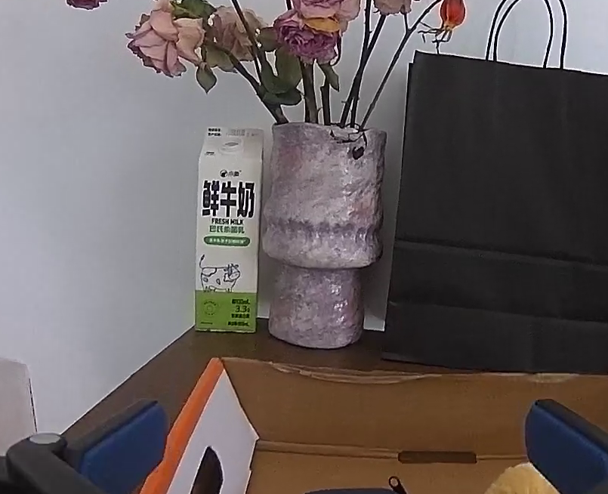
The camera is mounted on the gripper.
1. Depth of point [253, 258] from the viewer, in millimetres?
635
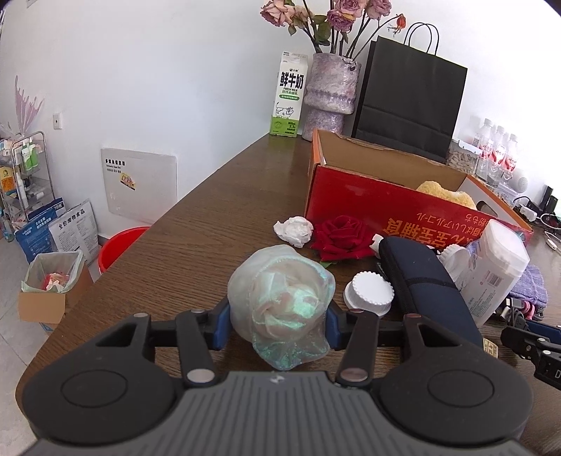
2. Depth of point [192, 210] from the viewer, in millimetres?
282
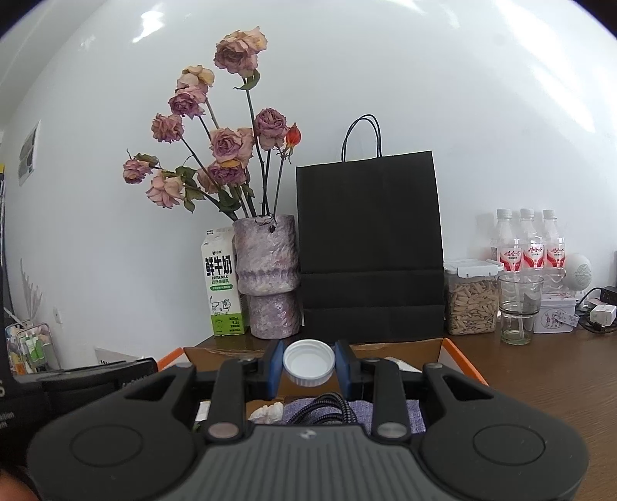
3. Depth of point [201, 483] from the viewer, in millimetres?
38
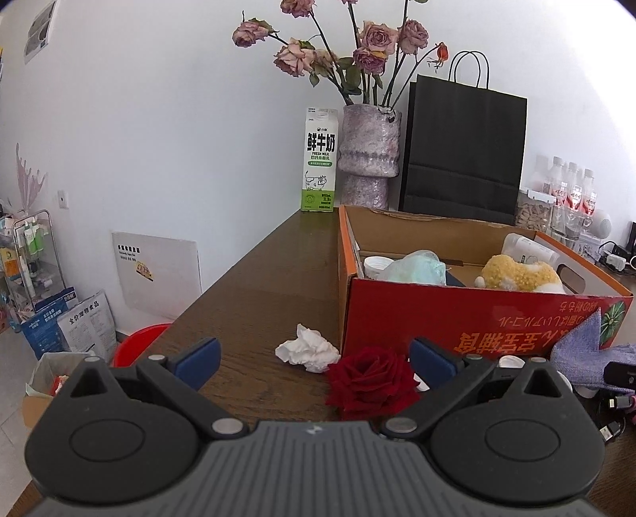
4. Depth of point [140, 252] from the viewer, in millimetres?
942
